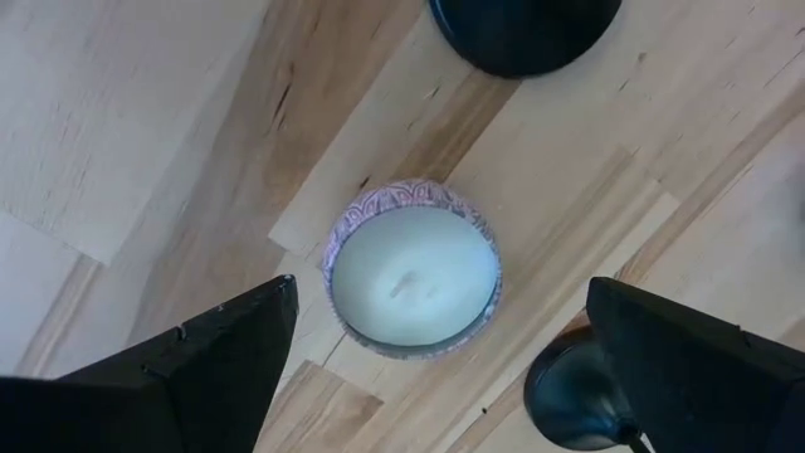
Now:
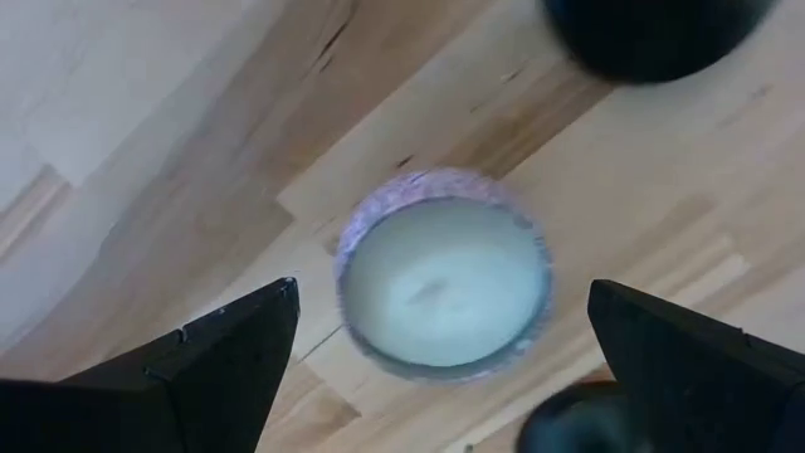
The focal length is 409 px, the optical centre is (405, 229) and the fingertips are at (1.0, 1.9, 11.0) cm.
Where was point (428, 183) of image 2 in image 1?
[379, 198]
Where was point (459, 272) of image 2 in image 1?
[426, 263]
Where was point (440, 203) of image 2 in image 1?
[392, 212]
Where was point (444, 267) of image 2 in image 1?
[412, 262]
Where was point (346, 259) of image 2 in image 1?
[328, 275]
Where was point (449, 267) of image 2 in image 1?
[416, 261]
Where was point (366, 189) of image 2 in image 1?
[337, 212]
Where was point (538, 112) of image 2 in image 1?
[464, 116]
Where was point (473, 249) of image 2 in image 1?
[431, 243]
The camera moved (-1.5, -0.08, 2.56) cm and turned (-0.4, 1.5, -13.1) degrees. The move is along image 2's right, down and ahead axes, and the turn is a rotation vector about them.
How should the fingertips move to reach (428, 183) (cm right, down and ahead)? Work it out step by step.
Match in image 1: (379, 198)
Lens distortion: small
Without the rotation = (379, 198) rotated by (0.4, -1.5, 13.1) degrees = (376, 189)
Disparity in x = 376 − 428 = -52 px
Pixels from centre = 376 − 405 = -29 px
Depth = (focal length × move right − pixels from centre × move ahead) ÷ disparity = (409 × (-1.5) − (-29) × 2.56) ÷ (-52) = (-613.5 − (-74.24)) ÷ (-52) = -539.26 ÷ (-52) = 10.4 cm
Right of the camera = (x − centre x) × depth ÷ focal length = (428 − 405) × 10.4 ÷ 409 = 0.6 cm
Down from the camera = (y − centre y) × depth ÷ focal length = (183 − 229) × 10.4 ÷ 409 = -1.2 cm
Offset = (right, down, depth) − fingertips = (0.6, -1.2, 10.4) − (1.0, 1.9, 11.0) = (-0.4, -3.1, -0.6) cm
Between the fingers? no
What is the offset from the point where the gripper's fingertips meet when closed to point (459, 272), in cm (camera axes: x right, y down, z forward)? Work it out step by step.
Match in image 1: (426, 263)
Lens distortion: small
Without the rotation = (426, 263) rotated by (0.4, -1.5, 13.1) degrees = (407, 263)
Disparity in x = 407 − 459 = -52 px
Pixels from centre = 407 − 405 = 2 px
Depth = (focal length × move right − pixels from centre × move ahead) ÷ disparity = (409 × (-1.5) − 2 × 2.56) ÷ (-52) = (-613.5 − 5.12) ÷ (-52) = -618.62 ÷ (-52) = 11.9 cm
Right of the camera = (x − centre x) × depth ÷ focal length = (459 − 405) × 11.9 ÷ 409 = 1.6 cm
Down from the camera = (y − centre y) × depth ÷ focal length = (272 − 229) × 11.9 ÷ 409 = 1.3 cm
Offset = (right, down, depth) − fingertips = (1.6, 1.3, 11.9) − (1.0, 1.9, 11.0) = (0.6, -0.6, 0.9) cm
Between the fingers? maybe
